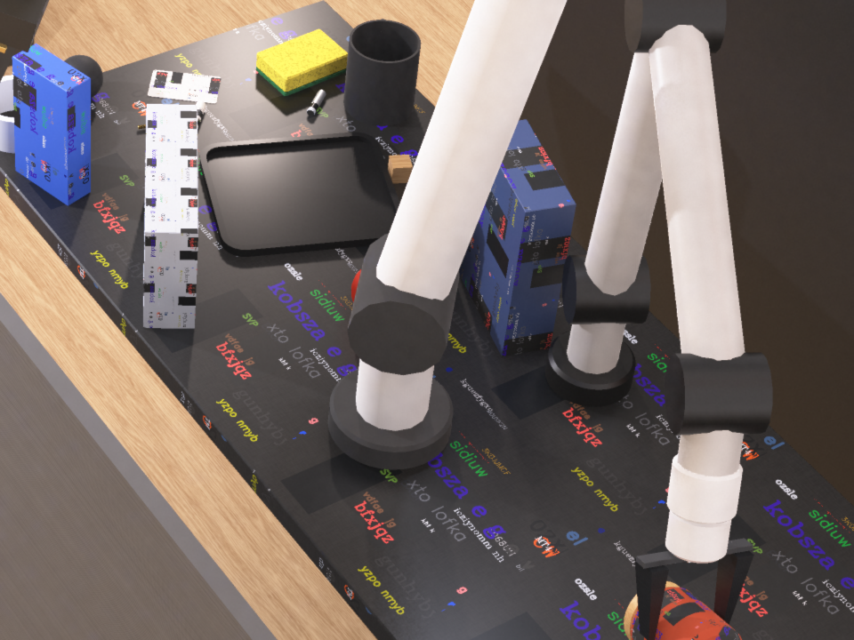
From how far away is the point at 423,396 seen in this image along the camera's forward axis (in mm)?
2522

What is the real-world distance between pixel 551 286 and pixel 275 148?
18.18 inches

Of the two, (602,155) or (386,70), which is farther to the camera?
(602,155)

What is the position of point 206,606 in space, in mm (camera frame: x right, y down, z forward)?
(-209, 273, 2262)

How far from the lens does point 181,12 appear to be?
15.263ft

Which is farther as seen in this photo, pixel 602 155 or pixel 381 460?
pixel 602 155

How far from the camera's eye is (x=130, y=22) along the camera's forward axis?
4.61 metres

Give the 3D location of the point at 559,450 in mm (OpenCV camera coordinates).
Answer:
(145, 142, 2586)

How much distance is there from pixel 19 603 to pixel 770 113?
1.10 meters

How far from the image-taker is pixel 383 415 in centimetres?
252.1

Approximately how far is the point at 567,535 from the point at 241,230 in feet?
1.89

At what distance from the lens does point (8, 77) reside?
2.89m

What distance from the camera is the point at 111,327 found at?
3.99 m

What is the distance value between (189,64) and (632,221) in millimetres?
794

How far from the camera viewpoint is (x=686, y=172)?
220.6 cm

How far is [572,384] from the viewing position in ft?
8.59

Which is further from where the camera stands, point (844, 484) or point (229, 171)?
point (844, 484)
